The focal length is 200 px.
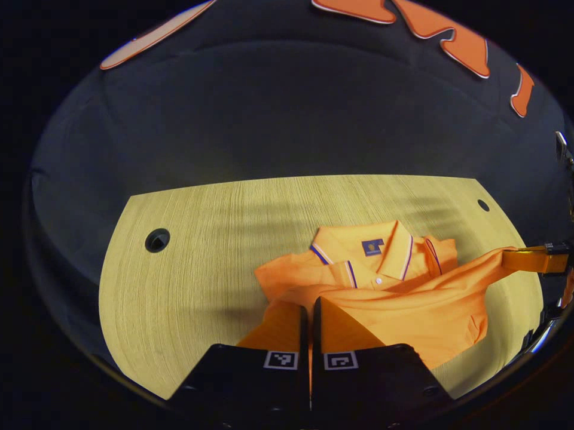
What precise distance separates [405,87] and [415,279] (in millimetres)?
371

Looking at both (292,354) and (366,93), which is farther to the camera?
(366,93)

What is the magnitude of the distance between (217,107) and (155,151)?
0.164 metres

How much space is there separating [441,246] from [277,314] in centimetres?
32.4

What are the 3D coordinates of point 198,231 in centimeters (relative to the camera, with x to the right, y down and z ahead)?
(-16.2, 3.3, 32.2)

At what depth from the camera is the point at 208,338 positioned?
19.0cm

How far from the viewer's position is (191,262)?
0.909ft

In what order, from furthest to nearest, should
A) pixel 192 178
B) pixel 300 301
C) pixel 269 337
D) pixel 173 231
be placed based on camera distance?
pixel 192 178 → pixel 173 231 → pixel 300 301 → pixel 269 337

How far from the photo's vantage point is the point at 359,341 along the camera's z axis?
7.4cm

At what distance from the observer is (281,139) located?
12.56 inches

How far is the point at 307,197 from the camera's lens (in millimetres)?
383

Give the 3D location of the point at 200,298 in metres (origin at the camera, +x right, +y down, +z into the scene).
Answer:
(-0.130, 0.135, 0.235)

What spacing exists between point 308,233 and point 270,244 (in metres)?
0.068

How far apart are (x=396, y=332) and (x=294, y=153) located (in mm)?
375

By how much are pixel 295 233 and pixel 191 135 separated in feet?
0.894

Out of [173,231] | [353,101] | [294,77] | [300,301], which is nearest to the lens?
[300,301]

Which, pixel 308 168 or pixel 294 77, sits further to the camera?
pixel 308 168

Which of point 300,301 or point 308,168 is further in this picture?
point 308,168

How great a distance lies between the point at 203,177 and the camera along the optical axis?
0.389 meters

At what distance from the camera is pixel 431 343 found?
0.465ft

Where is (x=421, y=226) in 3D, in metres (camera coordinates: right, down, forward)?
(0.277, 0.027, 0.324)

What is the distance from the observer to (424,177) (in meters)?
0.459

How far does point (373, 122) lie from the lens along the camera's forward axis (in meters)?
0.286
